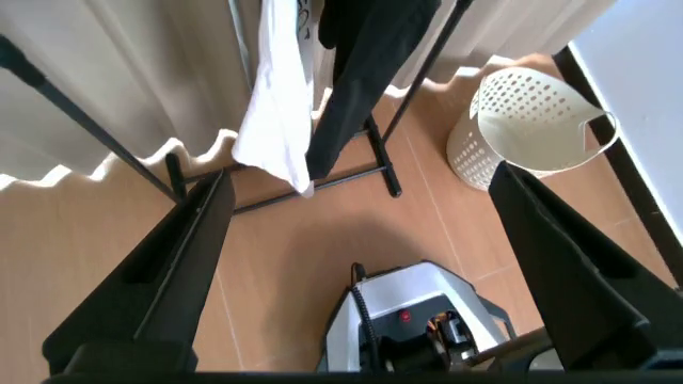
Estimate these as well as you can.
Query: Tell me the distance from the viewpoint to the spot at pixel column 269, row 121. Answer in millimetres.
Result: 413 millimetres
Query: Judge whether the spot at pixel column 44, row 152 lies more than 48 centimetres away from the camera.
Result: yes
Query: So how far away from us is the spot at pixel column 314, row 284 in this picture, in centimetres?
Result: 118.0 centimetres
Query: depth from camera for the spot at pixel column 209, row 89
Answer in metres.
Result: 0.987 metres
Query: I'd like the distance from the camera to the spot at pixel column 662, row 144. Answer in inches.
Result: 48.8 inches
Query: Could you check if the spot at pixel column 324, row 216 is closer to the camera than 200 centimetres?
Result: yes
